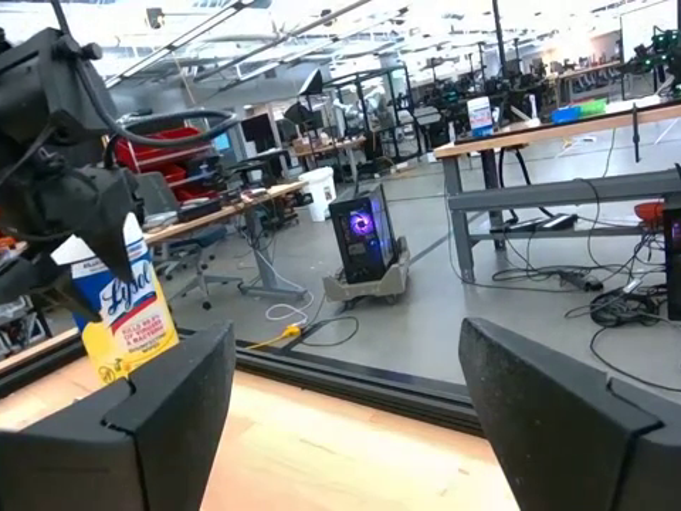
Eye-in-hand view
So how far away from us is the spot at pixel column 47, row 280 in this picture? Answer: Approx. 35 centimeters
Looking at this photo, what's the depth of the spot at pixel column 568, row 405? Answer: Approx. 7 centimeters
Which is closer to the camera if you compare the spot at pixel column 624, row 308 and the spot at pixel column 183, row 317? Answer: The spot at pixel column 624, row 308
